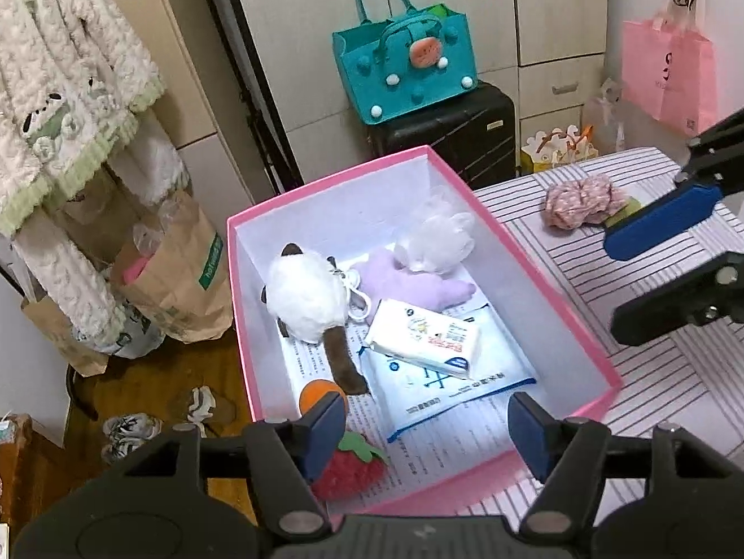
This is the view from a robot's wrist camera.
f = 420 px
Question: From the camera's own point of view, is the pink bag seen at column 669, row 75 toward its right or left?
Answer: right

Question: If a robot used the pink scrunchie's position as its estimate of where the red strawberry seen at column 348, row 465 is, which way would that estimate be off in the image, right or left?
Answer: right

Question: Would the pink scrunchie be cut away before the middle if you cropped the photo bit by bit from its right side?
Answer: yes

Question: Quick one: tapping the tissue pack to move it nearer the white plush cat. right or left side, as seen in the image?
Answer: right

